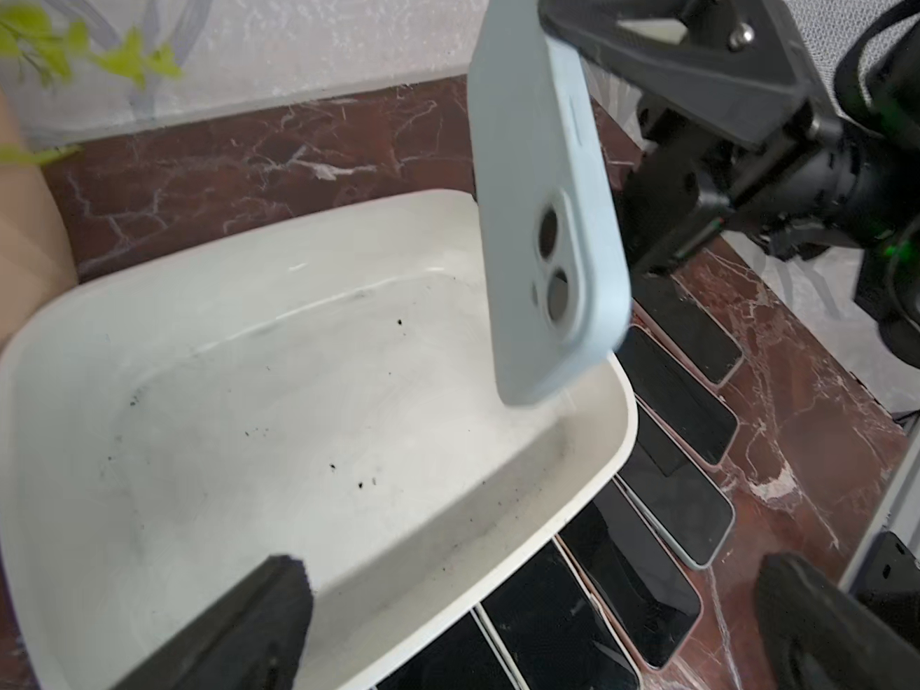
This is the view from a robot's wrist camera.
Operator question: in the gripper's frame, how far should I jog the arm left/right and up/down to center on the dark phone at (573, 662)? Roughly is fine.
right by 3cm, down by 27cm

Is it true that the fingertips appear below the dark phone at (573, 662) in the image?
no

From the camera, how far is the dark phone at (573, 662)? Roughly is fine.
approximately 33cm

